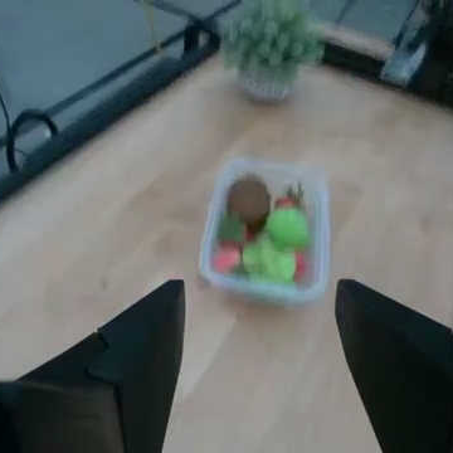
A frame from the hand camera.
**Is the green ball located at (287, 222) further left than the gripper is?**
No

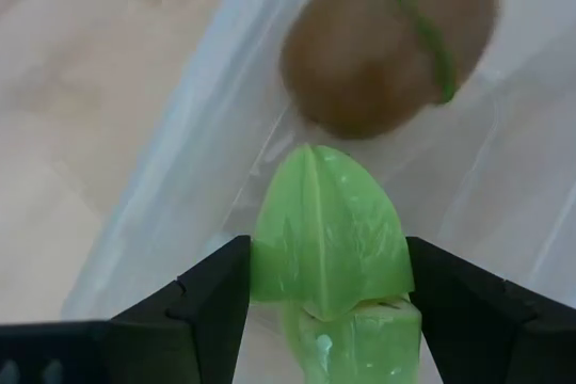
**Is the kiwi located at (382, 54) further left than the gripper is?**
No

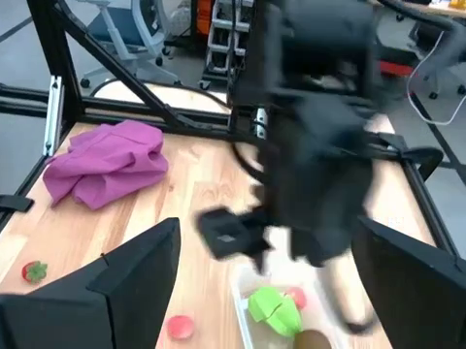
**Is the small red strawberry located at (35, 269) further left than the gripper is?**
Yes

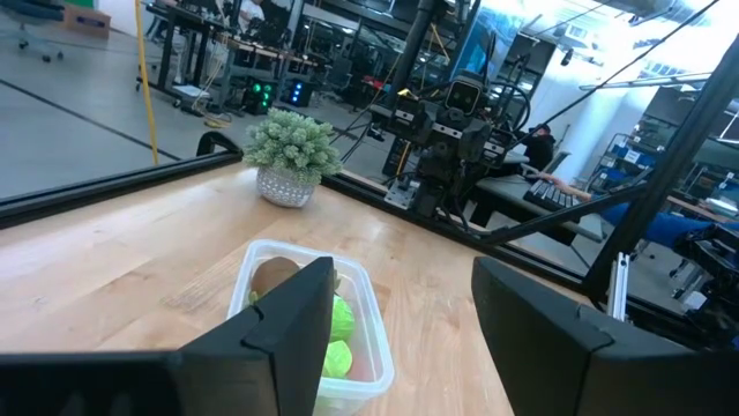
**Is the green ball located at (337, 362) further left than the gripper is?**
Yes

